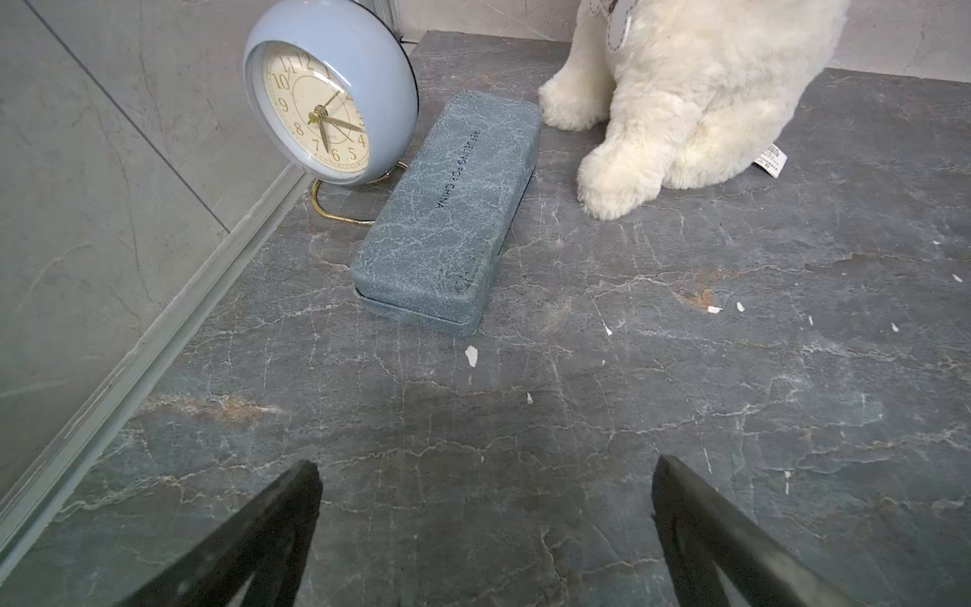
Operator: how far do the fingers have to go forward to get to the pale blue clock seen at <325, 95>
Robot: 14.9 cm.
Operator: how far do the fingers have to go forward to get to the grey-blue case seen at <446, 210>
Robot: 11.8 cm.
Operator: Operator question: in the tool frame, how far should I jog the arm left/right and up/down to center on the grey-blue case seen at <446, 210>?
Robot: Left by 2.0 cm and up by 4.1 cm.
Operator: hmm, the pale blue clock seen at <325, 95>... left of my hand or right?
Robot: Left.
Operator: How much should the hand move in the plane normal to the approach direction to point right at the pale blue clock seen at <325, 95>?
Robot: Left by 8.7 cm and up by 9.3 cm.
